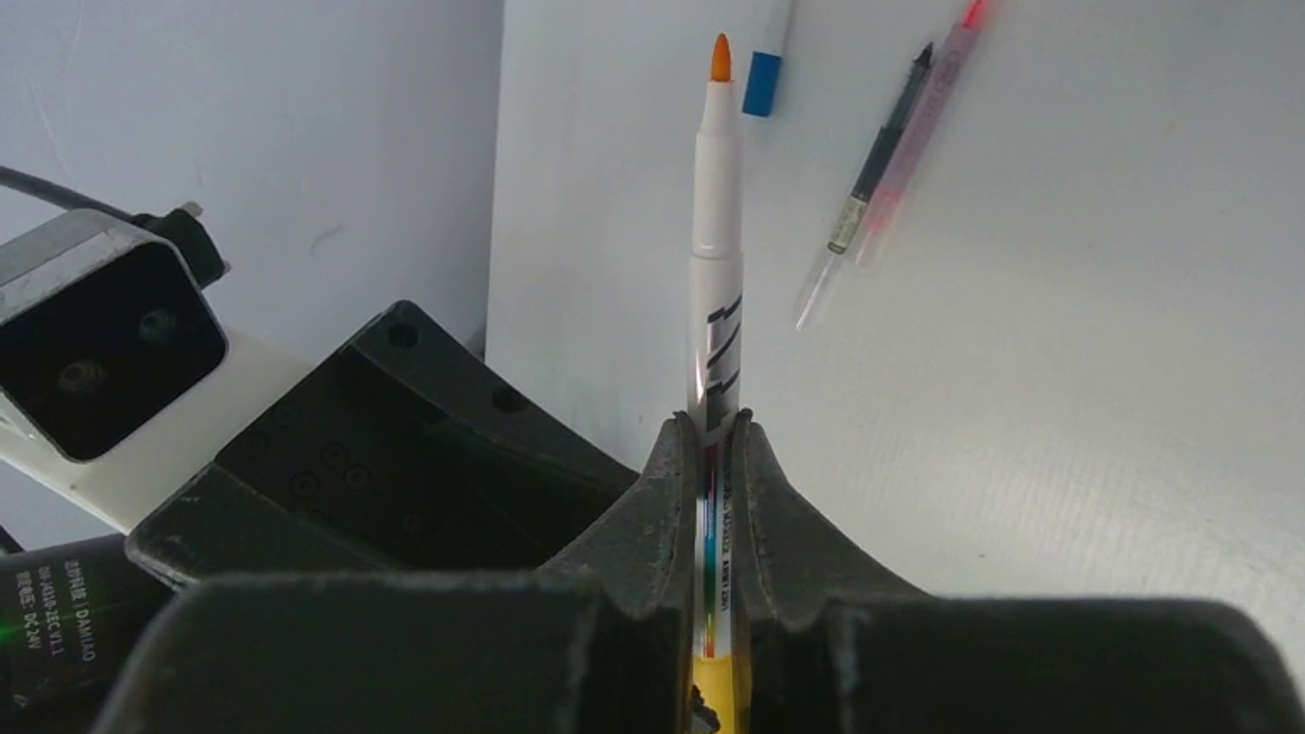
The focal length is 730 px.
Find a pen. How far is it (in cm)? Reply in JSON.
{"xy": [885, 143], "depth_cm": 34.6}
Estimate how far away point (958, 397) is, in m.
0.34
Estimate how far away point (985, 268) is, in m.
0.32
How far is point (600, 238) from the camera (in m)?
0.53
